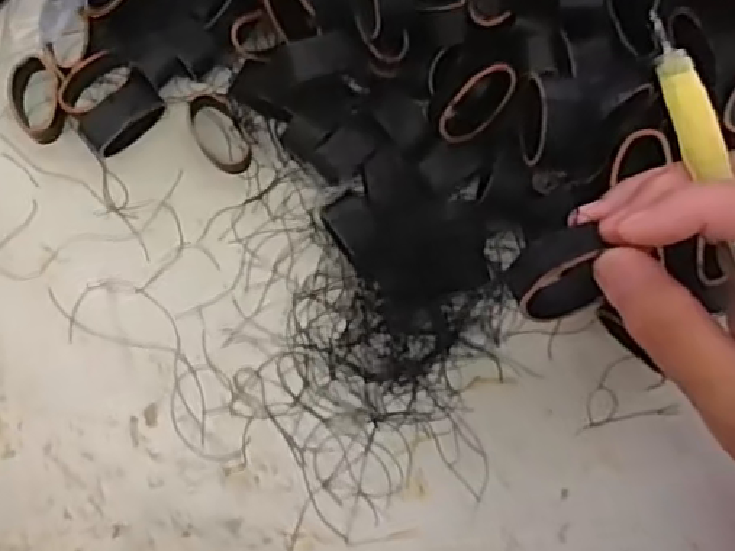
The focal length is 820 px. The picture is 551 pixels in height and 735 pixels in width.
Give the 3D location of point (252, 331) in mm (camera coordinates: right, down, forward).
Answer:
(-53, 26, 376)

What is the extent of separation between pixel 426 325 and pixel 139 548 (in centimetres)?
15.9

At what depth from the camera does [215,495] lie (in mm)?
353

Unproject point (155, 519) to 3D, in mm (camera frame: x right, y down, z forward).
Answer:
(-92, 106, 353)

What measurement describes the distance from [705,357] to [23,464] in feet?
0.91

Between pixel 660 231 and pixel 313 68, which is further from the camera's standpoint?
pixel 313 68

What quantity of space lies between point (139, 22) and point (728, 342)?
27.6cm

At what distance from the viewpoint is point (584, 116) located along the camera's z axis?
365 millimetres

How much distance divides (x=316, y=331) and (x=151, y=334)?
0.08 metres

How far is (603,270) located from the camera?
0.29 m

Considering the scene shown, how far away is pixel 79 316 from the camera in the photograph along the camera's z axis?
0.37m

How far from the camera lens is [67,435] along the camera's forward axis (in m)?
0.36

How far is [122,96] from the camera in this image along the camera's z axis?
368 millimetres

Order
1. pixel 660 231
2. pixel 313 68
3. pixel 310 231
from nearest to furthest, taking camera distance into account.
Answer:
1. pixel 660 231
2. pixel 313 68
3. pixel 310 231

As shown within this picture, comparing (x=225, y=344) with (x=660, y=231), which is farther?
(x=225, y=344)

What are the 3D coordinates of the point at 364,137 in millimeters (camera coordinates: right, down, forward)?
(-2, -63, 372)

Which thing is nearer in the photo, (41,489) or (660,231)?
(660,231)

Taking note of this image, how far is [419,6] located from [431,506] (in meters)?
0.21

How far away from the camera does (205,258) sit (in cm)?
37.9

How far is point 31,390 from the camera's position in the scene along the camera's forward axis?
361mm

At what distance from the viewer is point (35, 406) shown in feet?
1.18

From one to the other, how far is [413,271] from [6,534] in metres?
0.21

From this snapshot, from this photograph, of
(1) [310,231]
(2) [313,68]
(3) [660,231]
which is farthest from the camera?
(1) [310,231]
